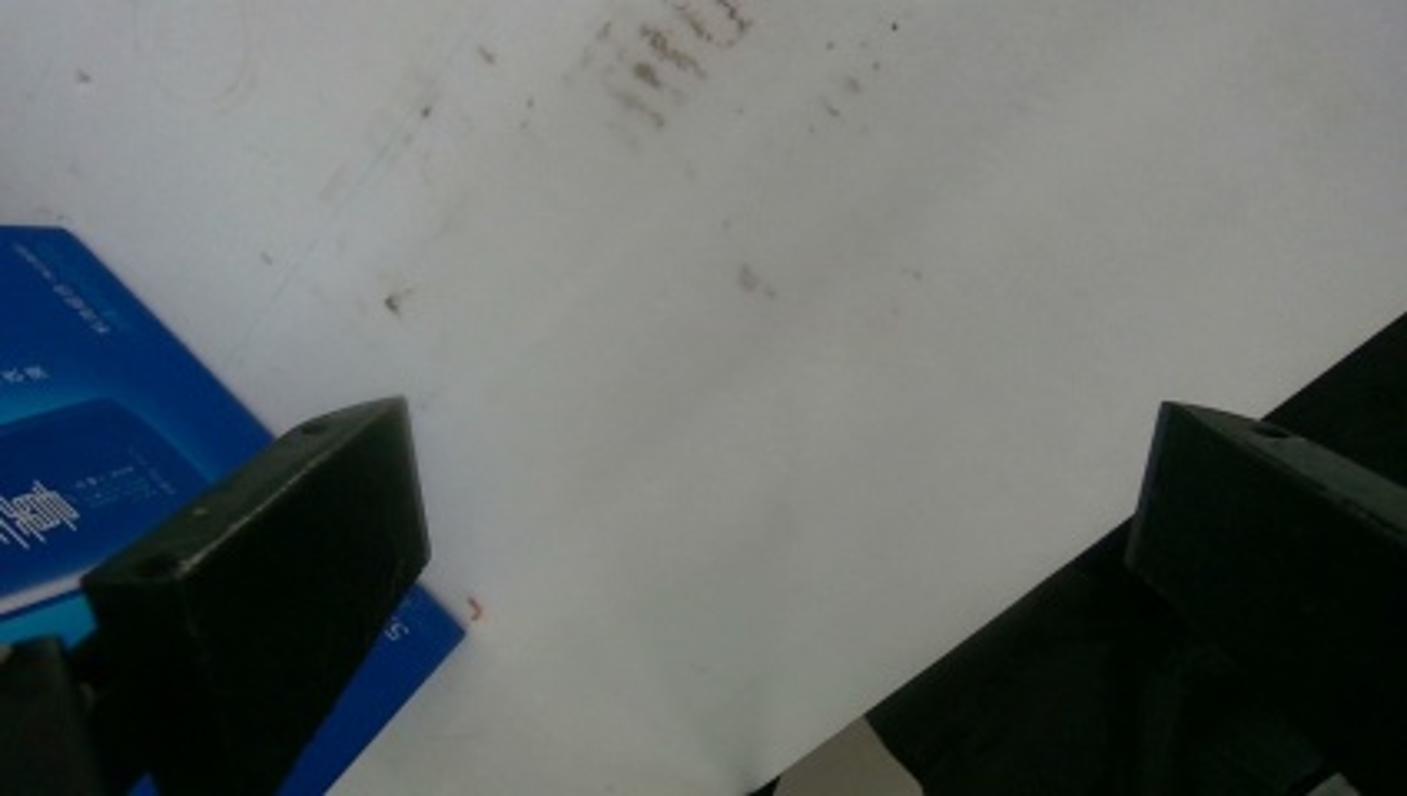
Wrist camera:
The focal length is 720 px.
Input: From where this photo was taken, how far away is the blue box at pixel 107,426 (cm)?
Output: 25.5 cm.
